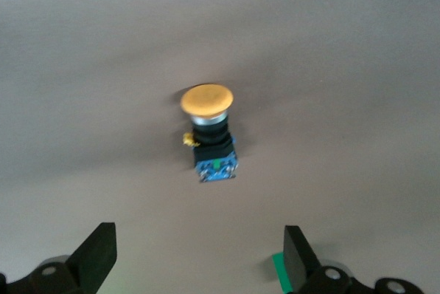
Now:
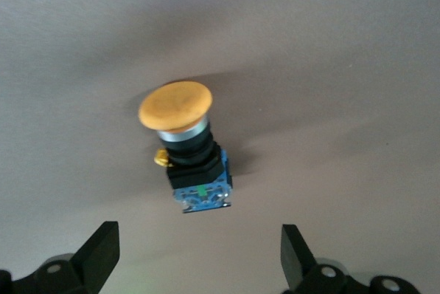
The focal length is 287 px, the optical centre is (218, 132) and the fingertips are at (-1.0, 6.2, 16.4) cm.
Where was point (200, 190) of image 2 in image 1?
[215, 163]
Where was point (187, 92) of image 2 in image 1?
[216, 91]
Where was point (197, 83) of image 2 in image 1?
[220, 85]
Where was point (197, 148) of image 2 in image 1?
[218, 131]
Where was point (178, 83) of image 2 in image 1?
[207, 85]
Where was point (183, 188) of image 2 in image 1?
[203, 161]
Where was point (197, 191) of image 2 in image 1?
[213, 164]
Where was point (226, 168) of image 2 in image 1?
[234, 148]
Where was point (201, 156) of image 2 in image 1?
[220, 137]
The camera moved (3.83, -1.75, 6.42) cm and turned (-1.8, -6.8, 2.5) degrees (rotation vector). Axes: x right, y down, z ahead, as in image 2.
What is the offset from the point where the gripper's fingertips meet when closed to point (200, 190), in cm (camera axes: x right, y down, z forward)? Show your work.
Same point in image 1: (215, 163)
Lens distortion: small
Without the rotation = (215, 163) rotated by (1.8, 6.8, -2.5) degrees = (250, 153)
Parallax in x = 250 - 200 = 50 px
Pixels from centre = 250 - 218 = 32 px
Depth = (focal length · move right - pixels from centre · move ahead) / parallax = (287 · 3.83 - 32 · 6.42) / 50 = (1099.21 - 205.44) / 50 = 893.77 / 50 = 17.9 cm
Right of the camera = (x - centre x) · depth / focal length = (200 - 218) · 17.9 / 287 = -1.1 cm
Down from the camera = (y - centre y) · depth / focal length = (190 - 132) · 17.9 / 287 = 3.6 cm
Offset = (right, down, depth) - fingertips = (-1.1, 3.6, 17.9) - (-1.0, 6.2, 16.4) = (-0.1, -2.6, 1.5) cm
Between the fingers? no
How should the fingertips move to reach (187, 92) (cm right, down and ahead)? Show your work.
Same point in image 1: (216, 91)
Lens distortion: small
Without the rotation = (216, 91) rotated by (1.8, 6.8, -2.5) degrees = (248, 81)
Parallax in x = 248 - 187 = 61 px
Pixels from centre = 248 - 218 = 30 px
Depth = (focal length · move right - pixels from centre · move ahead) / parallax = (287 · 3.83 - 30 · 6.42) / 61 = (1099.21 - 192.6) / 61 = 906.61 / 61 = 14.9 cm
Right of the camera = (x - centre x) · depth / focal length = (187 - 218) · 14.9 / 287 = -1.6 cm
Down from the camera = (y - centre y) · depth / focal length = (92 - 132) · 14.9 / 287 = -2.1 cm
Offset = (right, down, depth) - fingertips = (-1.6, -2.1, 14.9) - (-1.0, 6.2, 16.4) = (-0.6, -8.3, -1.5) cm
Between the fingers? no
